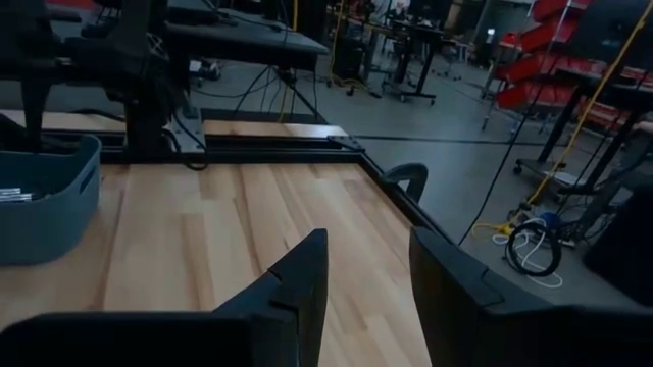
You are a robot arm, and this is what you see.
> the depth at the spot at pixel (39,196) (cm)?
Estimated at 37.6 cm.
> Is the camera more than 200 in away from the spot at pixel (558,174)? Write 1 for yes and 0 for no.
0
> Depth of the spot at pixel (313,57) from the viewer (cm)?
About 87.0 cm from the camera.
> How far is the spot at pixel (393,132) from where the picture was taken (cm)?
Depth: 330.8 cm.
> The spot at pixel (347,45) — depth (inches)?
About 163.9 in from the camera.
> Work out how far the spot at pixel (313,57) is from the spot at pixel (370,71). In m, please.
My estimate is 3.911 m.
